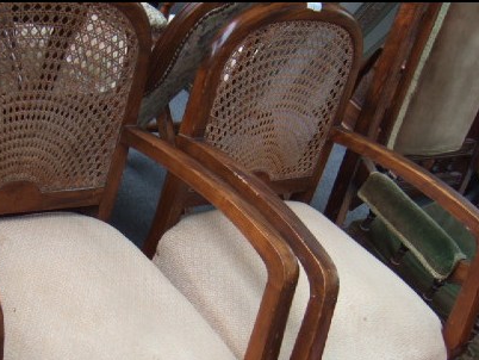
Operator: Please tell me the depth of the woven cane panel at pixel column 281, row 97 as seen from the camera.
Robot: 180.8 centimeters
